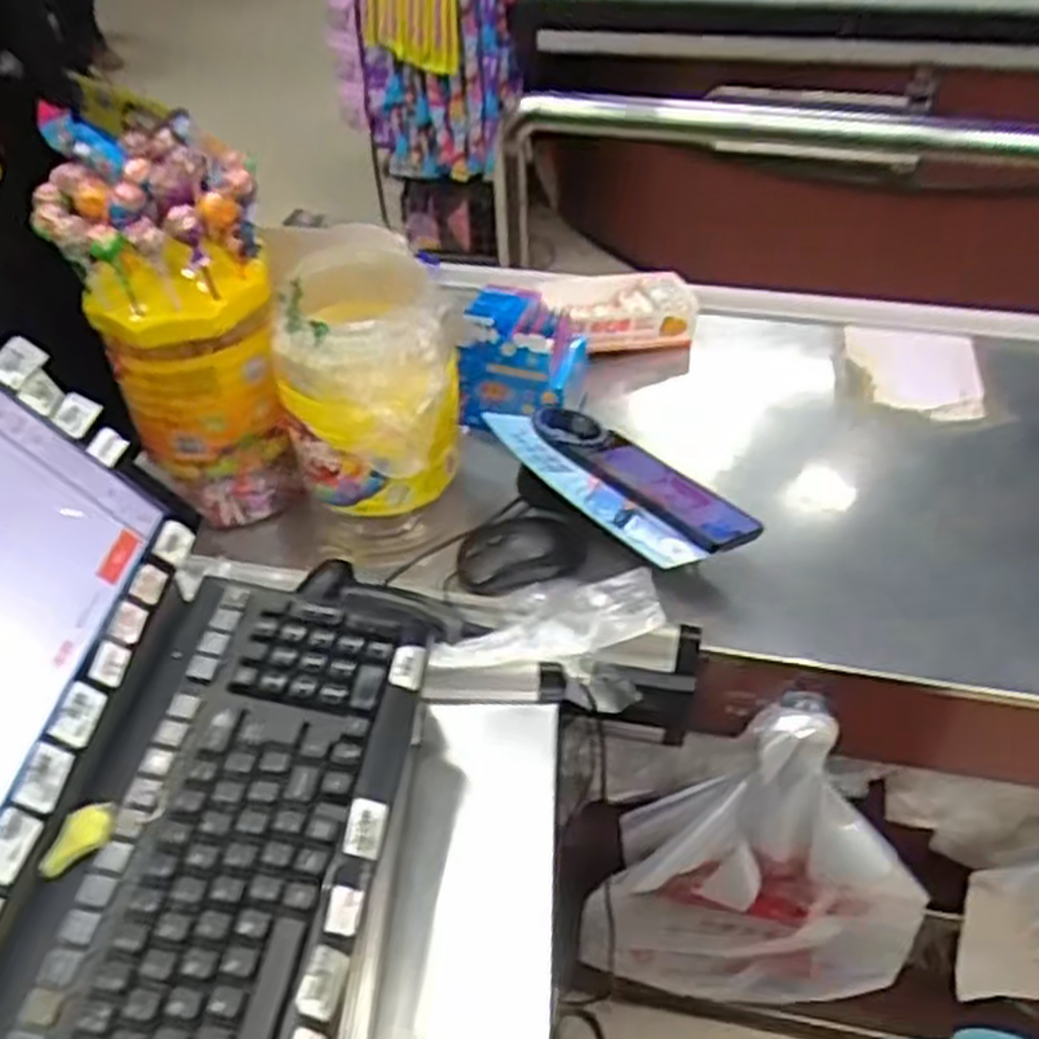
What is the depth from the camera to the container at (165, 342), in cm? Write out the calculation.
Opposite edges: (154, 120), (221, 529)
Physical size across the view ~ 35.5 cm
Apparent size = sqrt((221 - 154)**2 + (529 - 120)**2) = 414 px
Focal length ~ 960 px
Depth = focal length * physical size / apparent size = 960 * 35.5 / 414 = 82.3 cm
